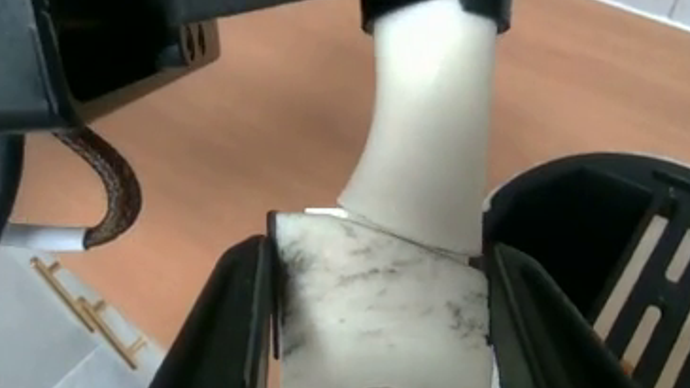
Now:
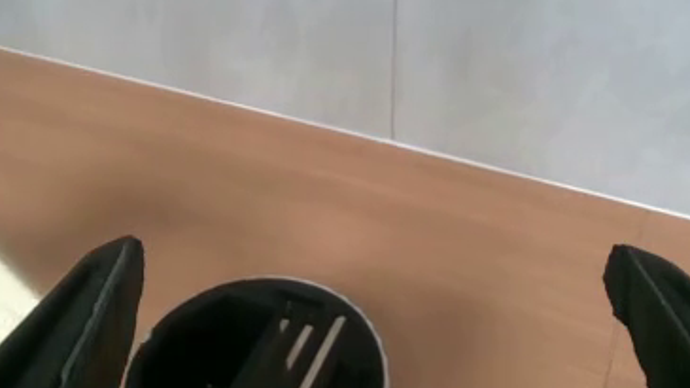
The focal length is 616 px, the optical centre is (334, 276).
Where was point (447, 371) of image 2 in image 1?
out of view
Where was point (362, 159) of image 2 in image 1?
[624, 41]
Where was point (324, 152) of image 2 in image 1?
[576, 29]
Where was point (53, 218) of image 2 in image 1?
[259, 79]
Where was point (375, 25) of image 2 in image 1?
out of view
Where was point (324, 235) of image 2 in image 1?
[573, 127]
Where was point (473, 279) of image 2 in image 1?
out of view
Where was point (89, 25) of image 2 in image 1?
out of view
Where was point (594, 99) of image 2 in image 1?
out of view
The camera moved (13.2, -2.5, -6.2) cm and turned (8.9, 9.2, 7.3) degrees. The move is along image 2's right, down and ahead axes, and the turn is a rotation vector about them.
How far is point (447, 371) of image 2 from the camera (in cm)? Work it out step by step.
In image 1: out of view, so can't triangulate
Estimated depth: about 56.9 cm
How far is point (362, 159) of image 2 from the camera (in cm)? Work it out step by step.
In image 1: (624, 41)
Lens distortion: small
Corrected for the turn = (624, 41) rotated by (-8.9, -9.2, -7.3) degrees = (478, 130)
Parallax in x = 478 - 362 = 116 px
Pixels from centre = 478 - 334 = 144 px
Depth = (focal length * move right - pixels from centre * move ahead) / parallax = (616 * 13.2 - 144 * (-6.2)) / 116 = (8131.2 - (-892.8)) / 116 = 9024 / 116 = 77.8 cm
